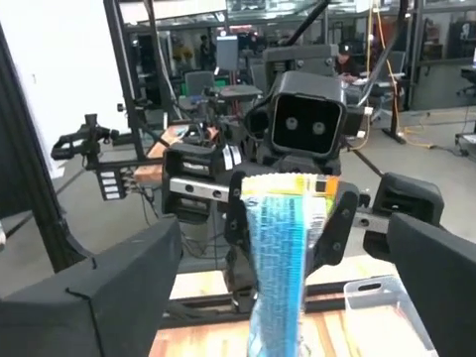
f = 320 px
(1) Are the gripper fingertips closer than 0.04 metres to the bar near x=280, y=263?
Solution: yes
